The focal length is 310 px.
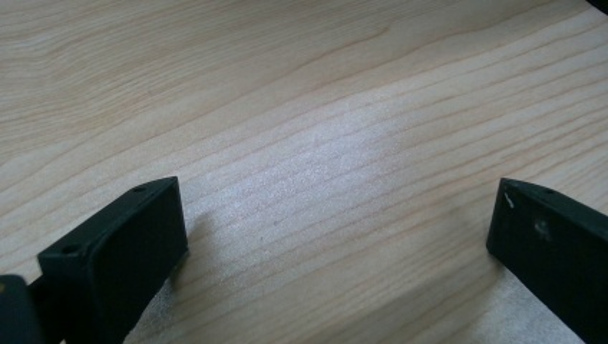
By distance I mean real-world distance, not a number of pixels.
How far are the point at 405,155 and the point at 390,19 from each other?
0.070 metres

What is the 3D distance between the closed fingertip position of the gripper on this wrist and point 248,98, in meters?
0.048

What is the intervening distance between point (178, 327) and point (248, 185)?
0.046 meters

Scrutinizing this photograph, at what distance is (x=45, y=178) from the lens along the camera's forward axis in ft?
0.346

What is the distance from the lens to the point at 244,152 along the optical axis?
0.110m

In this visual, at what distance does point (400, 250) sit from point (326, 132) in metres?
0.048

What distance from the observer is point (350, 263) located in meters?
0.094

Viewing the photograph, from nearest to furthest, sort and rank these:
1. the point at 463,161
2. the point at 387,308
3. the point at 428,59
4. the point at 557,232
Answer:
the point at 557,232 < the point at 387,308 < the point at 463,161 < the point at 428,59

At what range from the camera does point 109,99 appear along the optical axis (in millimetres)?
120

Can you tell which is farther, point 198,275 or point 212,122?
point 212,122

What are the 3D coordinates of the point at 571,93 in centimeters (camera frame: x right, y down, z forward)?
(10.5, -3.1, 12.2)

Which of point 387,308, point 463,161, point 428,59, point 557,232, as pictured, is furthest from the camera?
point 428,59

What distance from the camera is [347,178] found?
0.106 meters

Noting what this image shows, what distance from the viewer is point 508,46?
0.435ft

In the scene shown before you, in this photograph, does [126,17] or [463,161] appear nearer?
[463,161]

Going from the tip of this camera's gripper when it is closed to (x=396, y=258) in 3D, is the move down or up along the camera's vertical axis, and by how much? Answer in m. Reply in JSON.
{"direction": "down", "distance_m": 0.019}

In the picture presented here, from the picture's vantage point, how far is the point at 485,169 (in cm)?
10.7

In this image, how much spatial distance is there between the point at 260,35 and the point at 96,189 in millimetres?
89

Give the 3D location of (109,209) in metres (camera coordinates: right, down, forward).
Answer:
(-0.043, 0.008, 0.068)

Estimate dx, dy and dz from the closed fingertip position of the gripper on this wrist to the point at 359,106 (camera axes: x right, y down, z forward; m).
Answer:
(0.011, -0.033, 0.005)

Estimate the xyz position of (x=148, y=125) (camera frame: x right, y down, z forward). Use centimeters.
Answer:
(-5.8, -1.8, 11.4)

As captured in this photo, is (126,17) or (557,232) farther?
(126,17)

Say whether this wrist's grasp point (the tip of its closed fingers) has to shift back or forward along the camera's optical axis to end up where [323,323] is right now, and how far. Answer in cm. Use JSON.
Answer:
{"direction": "back", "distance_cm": 2.7}

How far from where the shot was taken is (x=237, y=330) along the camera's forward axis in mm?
86

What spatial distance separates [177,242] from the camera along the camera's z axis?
0.082m

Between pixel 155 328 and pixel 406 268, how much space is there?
7.4cm

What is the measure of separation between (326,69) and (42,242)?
0.376 ft
